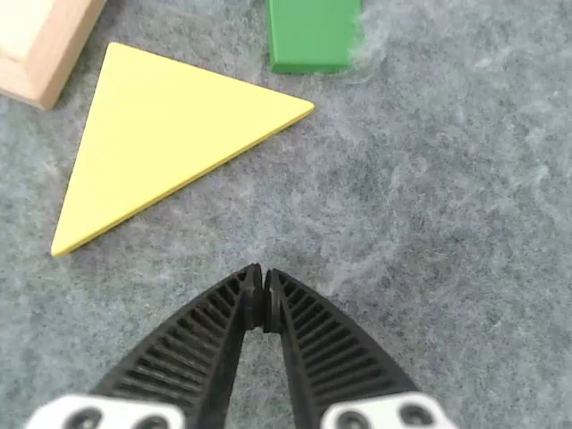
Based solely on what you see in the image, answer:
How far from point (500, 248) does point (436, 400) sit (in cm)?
6.4

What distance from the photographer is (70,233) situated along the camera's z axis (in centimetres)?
12.1

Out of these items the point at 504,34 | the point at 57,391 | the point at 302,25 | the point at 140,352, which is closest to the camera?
the point at 140,352

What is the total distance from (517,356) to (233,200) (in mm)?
125

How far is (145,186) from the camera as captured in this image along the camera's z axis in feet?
0.42

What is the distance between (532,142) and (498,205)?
3.2 cm

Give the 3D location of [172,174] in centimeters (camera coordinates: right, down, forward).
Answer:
(-3.9, -1.3, 12.9)

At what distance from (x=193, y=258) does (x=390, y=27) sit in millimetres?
116

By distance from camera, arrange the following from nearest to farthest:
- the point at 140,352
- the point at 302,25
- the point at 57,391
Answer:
the point at 140,352 < the point at 57,391 < the point at 302,25

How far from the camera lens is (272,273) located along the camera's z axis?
12.5cm

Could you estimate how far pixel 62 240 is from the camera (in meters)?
0.12

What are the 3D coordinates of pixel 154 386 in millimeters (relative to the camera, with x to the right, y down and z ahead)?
(-28, 34, 80)

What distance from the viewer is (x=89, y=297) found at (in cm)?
12.9

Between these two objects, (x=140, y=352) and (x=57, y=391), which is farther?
(x=57, y=391)

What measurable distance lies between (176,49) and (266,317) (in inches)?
3.86

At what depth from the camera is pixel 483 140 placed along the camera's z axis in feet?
0.54

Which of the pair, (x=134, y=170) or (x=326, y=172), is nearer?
(x=134, y=170)

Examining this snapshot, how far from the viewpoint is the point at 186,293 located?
0.14m

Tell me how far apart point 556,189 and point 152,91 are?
0.535 feet

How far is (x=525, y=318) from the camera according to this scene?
0.16m

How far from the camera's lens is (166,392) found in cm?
8.0

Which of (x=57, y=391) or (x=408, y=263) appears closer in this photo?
(x=57, y=391)

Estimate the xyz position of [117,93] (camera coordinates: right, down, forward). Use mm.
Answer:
(-56, -38, 128)
